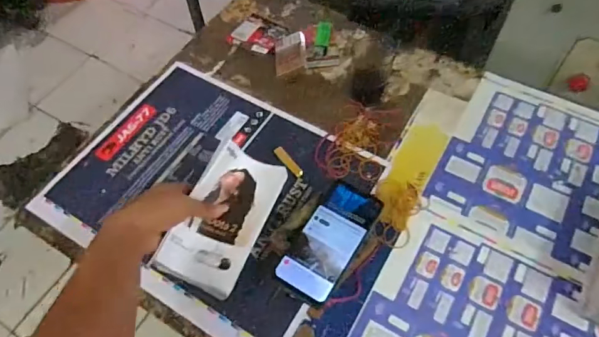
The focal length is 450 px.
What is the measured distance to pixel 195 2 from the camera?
1.398 m

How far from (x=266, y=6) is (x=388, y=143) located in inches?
15.10

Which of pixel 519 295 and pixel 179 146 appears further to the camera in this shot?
pixel 179 146

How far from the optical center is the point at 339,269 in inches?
20.84

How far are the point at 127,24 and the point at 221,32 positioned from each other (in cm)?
135.5

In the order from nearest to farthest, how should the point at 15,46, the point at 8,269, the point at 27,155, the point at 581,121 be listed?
the point at 581,121, the point at 8,269, the point at 27,155, the point at 15,46

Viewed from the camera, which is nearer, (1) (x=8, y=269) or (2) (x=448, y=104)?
(2) (x=448, y=104)

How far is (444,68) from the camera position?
2.502ft

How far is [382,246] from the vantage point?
23.36 inches

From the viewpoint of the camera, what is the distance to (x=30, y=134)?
5.329 feet

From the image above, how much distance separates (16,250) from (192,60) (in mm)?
1072

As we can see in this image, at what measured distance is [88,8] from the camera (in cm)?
198.3

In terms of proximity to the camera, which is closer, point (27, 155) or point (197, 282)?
point (197, 282)

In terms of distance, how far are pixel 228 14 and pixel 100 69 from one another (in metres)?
1.133

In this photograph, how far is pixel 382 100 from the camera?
2.364ft

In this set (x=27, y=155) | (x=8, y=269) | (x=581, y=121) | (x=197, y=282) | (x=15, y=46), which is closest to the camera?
(x=197, y=282)

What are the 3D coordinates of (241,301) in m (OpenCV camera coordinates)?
(-0.074, 0.169, 0.565)

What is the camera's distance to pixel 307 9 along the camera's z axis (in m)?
0.858

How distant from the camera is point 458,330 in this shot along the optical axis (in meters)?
0.538

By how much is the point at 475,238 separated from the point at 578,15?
377mm

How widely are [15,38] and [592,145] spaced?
205.6 centimetres

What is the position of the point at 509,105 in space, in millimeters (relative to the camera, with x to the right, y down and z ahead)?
(339, -101, 717)

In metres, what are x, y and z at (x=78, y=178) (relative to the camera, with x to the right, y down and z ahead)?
(-0.332, 0.015, 0.666)
